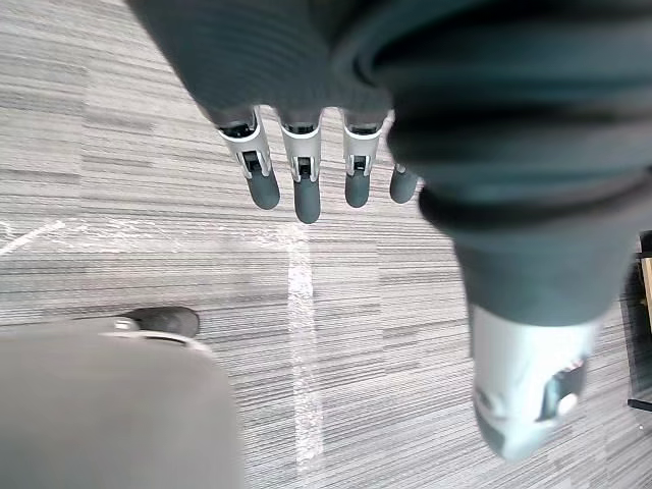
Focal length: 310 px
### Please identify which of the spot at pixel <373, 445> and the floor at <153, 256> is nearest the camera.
the floor at <153, 256>

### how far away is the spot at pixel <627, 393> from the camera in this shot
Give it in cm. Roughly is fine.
107 cm

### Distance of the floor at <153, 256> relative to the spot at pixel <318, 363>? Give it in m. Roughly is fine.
0.34 m

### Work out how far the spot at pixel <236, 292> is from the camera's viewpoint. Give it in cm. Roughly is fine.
53 cm

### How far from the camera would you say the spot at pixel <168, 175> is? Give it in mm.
509 mm

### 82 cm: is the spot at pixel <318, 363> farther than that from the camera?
no

